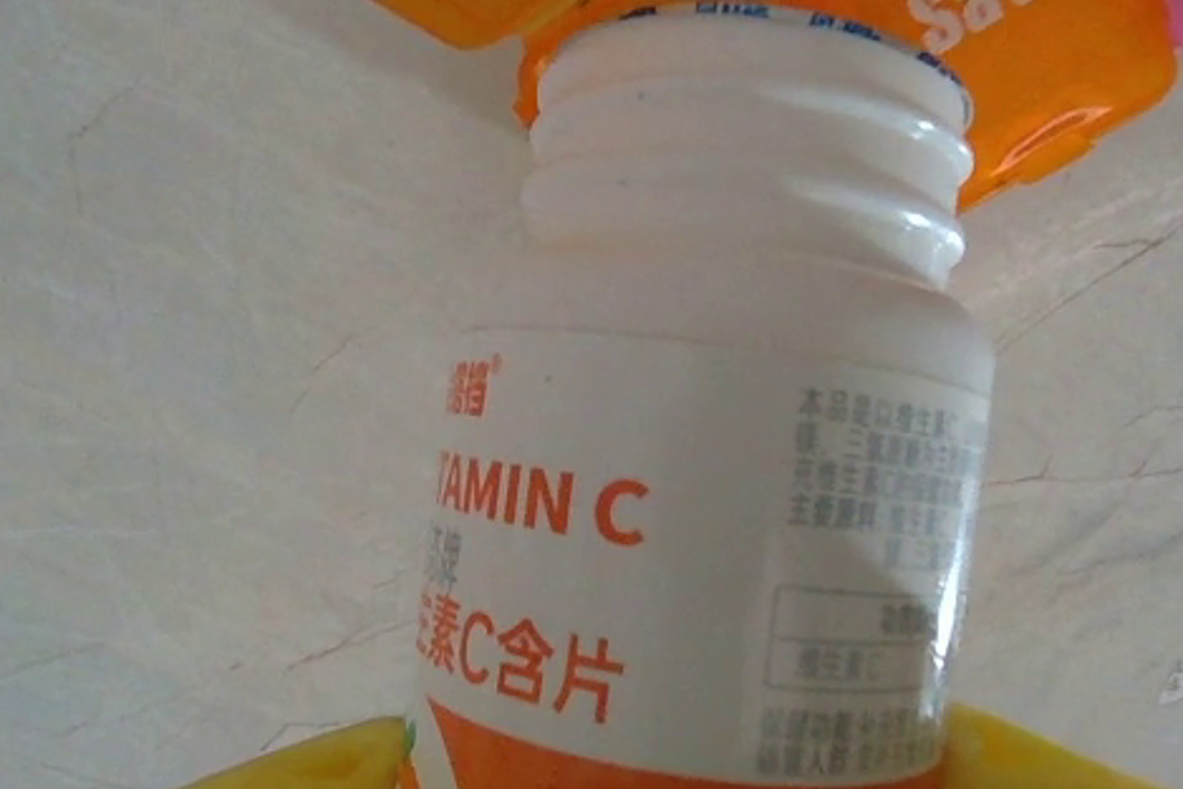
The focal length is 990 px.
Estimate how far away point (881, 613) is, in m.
0.071
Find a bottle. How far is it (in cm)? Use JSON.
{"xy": [712, 449], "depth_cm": 6.8}
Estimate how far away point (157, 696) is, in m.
0.182
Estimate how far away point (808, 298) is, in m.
0.070
